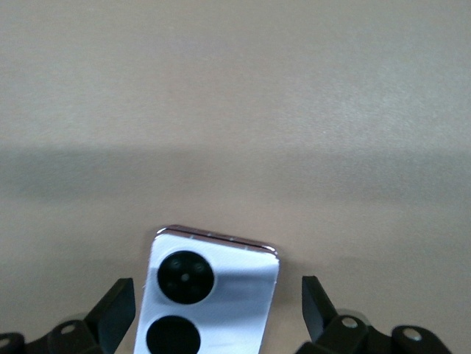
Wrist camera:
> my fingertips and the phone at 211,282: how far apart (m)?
0.009 metres
